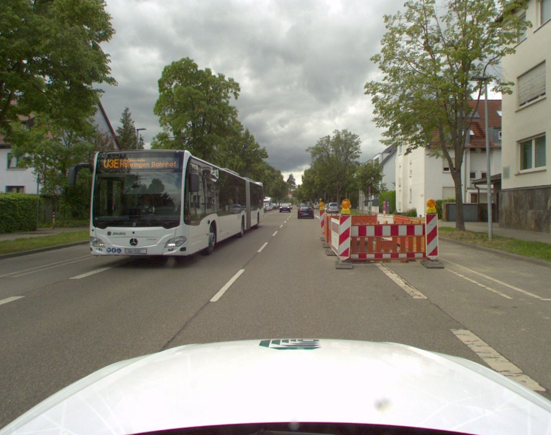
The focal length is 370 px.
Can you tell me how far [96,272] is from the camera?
869 cm

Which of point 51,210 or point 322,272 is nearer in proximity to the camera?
point 322,272

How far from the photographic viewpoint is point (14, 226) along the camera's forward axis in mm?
17679

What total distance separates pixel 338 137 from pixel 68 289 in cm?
6582

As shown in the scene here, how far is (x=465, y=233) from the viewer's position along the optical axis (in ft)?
49.9

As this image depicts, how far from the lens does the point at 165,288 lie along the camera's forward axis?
7.03m

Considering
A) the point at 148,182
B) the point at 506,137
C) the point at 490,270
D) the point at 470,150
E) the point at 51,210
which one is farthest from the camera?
the point at 470,150

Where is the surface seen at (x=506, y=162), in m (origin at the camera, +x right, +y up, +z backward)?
(11.87, 2.82, -18.39)

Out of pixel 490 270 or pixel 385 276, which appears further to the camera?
pixel 490 270

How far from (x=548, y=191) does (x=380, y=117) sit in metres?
7.57

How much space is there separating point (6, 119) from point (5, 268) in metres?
6.94

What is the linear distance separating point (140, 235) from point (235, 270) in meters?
2.74

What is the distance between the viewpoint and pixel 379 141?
58.1 ft

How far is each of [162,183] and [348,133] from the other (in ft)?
213

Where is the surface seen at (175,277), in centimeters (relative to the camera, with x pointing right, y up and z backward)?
(-215, -127, -801)

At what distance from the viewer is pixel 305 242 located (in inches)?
583

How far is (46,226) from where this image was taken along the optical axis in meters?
22.0

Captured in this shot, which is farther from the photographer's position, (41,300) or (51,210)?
(51,210)

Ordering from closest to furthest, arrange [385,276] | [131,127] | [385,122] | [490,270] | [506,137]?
[385,276] < [490,270] < [385,122] < [506,137] < [131,127]

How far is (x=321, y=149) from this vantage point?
7086 centimetres

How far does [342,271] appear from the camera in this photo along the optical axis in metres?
8.59

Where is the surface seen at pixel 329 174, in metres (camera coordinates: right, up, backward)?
(10.18, 8.02, -68.59)

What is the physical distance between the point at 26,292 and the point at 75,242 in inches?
349
